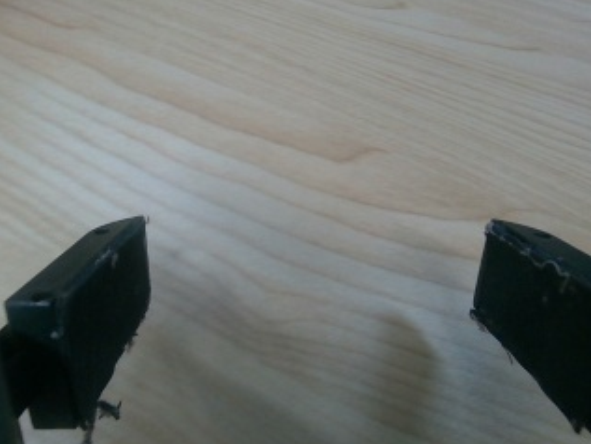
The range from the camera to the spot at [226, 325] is 4.3 inches.
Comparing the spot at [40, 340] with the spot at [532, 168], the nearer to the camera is the spot at [40, 340].
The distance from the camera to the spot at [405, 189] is 5.5 inches.
